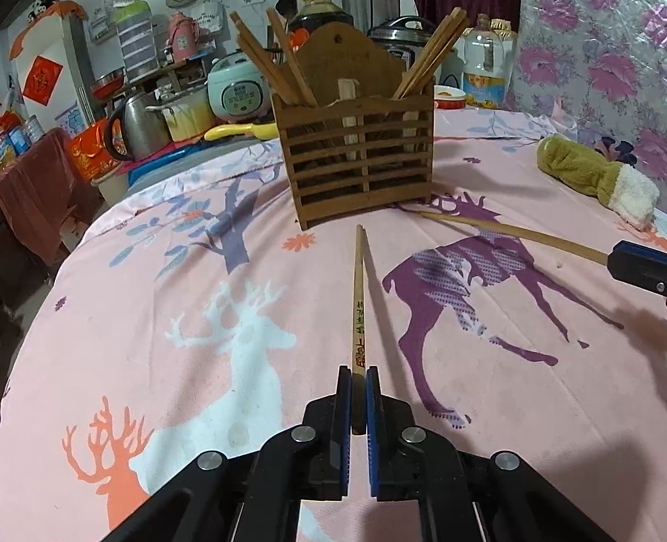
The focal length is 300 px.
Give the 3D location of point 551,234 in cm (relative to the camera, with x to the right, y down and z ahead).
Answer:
(21.0, -4.1, 23.6)

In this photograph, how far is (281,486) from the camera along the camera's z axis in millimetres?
56

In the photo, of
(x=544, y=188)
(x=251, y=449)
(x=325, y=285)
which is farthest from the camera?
(x=544, y=188)

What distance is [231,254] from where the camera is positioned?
27.2cm

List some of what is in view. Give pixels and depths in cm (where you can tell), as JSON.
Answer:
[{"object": "pink deer-print tablecloth", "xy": [161, 270], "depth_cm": 27.0}, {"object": "printed chopstick", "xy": [359, 300]}, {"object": "slatted wooden holder", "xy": [357, 162], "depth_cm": 26.6}]

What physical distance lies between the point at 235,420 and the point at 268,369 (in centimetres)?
3.8

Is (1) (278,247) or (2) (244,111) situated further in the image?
(2) (244,111)

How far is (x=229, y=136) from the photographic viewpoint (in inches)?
27.29

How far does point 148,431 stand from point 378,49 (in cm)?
38.1

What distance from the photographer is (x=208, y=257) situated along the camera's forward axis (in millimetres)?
275

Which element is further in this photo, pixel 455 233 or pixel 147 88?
pixel 147 88

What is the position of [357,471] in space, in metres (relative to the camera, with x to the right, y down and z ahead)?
(0.010, 0.097, 0.123)

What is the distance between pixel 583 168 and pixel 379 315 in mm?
351

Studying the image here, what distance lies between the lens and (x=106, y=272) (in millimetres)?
298

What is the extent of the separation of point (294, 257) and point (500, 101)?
0.70 metres

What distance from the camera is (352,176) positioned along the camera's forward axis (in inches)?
10.84

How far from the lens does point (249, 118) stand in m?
0.78

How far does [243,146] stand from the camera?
613 millimetres
